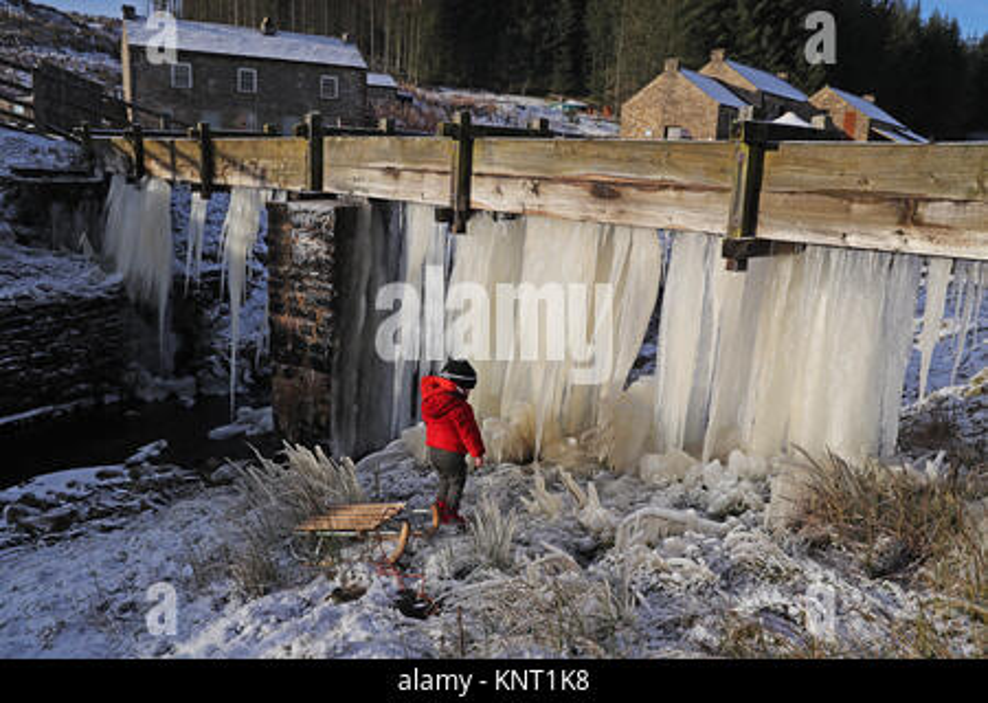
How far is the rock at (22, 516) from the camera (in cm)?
764.5
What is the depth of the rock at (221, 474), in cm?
875.8
